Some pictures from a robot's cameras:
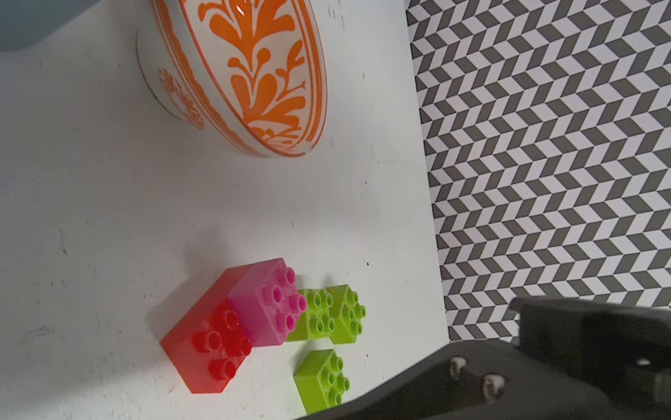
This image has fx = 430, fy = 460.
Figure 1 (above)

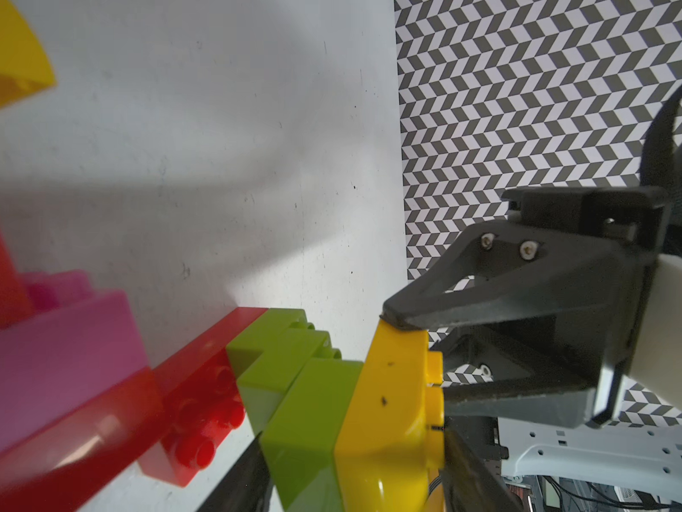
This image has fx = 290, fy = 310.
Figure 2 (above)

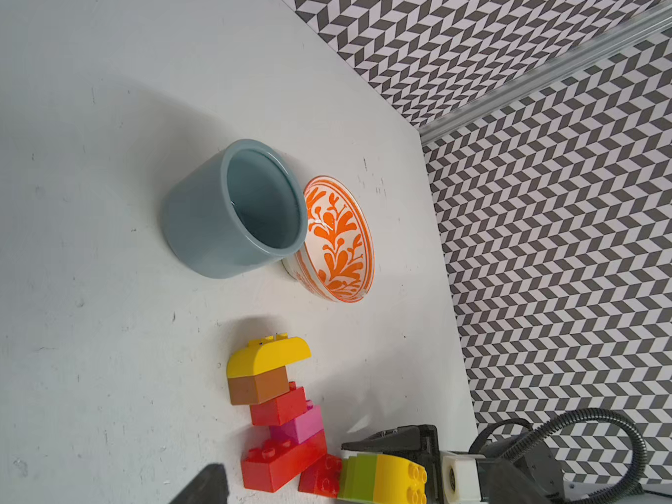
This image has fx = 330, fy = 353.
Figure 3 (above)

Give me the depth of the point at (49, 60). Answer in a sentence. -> The estimated depth of the point at (49, 60) from the camera is 21.5 centimeters.
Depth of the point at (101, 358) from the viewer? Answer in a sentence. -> In this image, the depth of the point at (101, 358) is roughly 19.1 centimeters.
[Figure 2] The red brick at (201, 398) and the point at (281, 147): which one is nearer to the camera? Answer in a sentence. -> Looking at the red brick at (201, 398) and the point at (281, 147), the camera sits closer to the red brick at (201, 398).
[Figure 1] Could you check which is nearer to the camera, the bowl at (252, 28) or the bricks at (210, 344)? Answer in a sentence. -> Of the bowl at (252, 28) and the bricks at (210, 344), the lower depth value goes to the bricks.
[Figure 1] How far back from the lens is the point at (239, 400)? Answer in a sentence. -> The estimated depth of the point at (239, 400) from the camera is 23.4 centimeters.
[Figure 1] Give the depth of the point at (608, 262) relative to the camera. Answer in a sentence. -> The distance between the lens and the point at (608, 262) is 64.0 centimeters.
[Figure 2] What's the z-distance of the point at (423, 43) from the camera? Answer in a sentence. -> In camera coordinates, the point at (423, 43) has a depth of 57.8 centimeters.
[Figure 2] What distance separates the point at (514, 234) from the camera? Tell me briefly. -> The depth of the point at (514, 234) is 13.0 centimeters.
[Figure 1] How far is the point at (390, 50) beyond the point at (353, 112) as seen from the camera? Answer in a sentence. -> Depth-wise, the point at (390, 50) exceeds the point at (353, 112) by 15.2 centimeters.
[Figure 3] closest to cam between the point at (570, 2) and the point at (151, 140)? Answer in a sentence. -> Comparing the point at (570, 2) and the point at (151, 140), the smaller distance from the camera belongs to the point at (151, 140).
